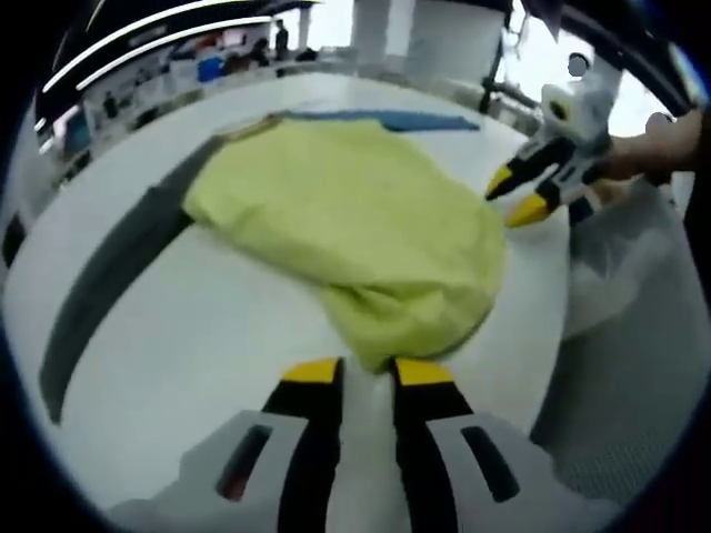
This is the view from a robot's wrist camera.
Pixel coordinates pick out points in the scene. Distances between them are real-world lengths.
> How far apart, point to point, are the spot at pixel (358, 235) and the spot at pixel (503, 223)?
165 mm
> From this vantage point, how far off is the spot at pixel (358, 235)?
162 mm
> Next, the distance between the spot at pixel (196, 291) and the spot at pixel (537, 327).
262 mm
